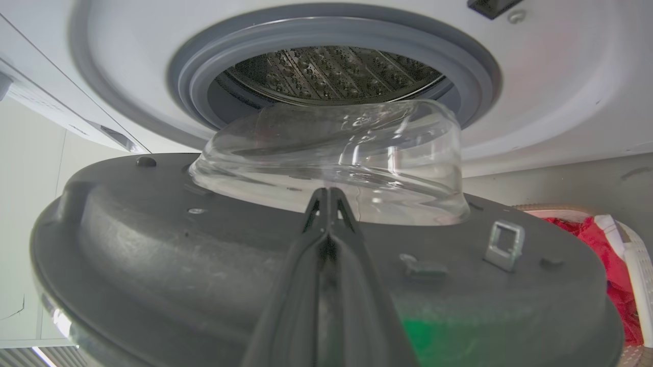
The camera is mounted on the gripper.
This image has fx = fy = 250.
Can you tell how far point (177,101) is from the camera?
0.272 m
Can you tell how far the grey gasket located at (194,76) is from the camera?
0.220 m
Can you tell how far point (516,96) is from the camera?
0.229 m
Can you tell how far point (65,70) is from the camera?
0.193 m
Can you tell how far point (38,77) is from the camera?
0.206 m
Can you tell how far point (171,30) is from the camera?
0.167 m
